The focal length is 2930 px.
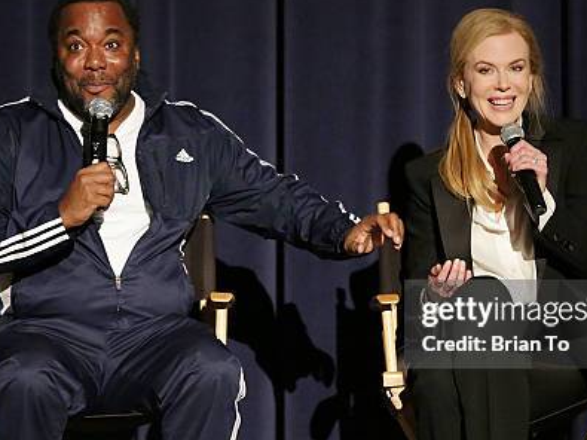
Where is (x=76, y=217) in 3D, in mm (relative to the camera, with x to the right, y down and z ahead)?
(-407, -4, 5508)

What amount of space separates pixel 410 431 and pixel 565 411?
34 cm

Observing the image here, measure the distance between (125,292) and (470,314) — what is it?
0.70m

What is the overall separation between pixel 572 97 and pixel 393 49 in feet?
1.57

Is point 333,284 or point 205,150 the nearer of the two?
point 205,150

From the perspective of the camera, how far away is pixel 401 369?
629 cm

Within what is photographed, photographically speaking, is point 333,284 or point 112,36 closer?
point 112,36

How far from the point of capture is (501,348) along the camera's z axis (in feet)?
18.7

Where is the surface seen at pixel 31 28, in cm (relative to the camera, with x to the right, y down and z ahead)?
(-66, -48, 740)

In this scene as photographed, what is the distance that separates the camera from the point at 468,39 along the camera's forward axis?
244 inches

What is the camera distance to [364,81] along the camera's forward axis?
746 centimetres

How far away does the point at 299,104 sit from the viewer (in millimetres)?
7450

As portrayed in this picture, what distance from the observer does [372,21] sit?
7.47 m

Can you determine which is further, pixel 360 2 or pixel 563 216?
pixel 360 2

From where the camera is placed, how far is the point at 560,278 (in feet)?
20.0

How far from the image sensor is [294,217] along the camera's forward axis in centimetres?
628

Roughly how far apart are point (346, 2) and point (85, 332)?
74.7 inches

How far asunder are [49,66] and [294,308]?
87cm

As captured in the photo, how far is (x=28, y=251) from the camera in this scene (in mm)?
5599

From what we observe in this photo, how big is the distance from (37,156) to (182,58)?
145 centimetres

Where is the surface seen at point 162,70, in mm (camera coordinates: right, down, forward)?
(-331, -378, 7422)
